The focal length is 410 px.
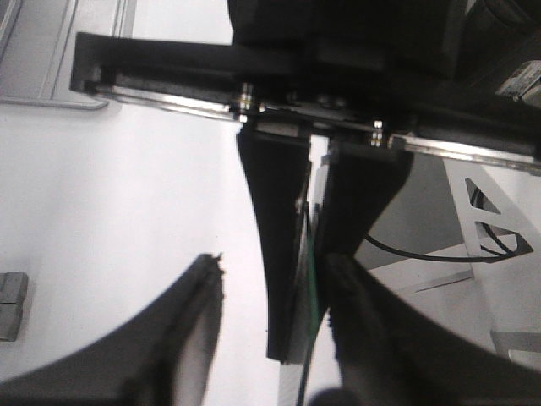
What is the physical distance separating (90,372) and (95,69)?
90 mm

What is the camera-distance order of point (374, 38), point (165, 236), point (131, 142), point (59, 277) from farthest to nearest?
point (131, 142) → point (165, 236) → point (59, 277) → point (374, 38)

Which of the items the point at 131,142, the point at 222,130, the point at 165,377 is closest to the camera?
the point at 165,377

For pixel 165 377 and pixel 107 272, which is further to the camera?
pixel 107 272

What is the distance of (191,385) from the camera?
3.53 inches

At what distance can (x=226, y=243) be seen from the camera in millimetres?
298

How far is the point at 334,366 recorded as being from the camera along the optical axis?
27.0cm

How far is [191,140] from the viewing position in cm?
33.7

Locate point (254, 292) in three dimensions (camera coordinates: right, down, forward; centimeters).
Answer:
(-1.1, 7.4, 28.4)

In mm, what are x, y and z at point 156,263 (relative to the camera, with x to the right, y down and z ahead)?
(-77, 53, 280)

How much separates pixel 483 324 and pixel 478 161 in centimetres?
51.1

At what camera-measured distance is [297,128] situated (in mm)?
117

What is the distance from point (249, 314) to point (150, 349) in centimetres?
21.2

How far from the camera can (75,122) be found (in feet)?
1.062

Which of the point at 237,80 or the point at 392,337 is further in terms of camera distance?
the point at 237,80

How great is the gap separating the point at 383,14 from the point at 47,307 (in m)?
0.252

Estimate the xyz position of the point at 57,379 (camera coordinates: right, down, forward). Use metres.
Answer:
(-0.031, 0.029, 0.061)

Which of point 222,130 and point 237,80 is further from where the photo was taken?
point 222,130

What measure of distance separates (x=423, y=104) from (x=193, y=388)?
3.52 inches

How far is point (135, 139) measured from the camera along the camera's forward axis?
1.073ft

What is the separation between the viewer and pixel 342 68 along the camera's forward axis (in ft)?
0.327

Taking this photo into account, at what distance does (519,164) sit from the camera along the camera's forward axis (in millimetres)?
124

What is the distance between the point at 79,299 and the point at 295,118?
210 millimetres
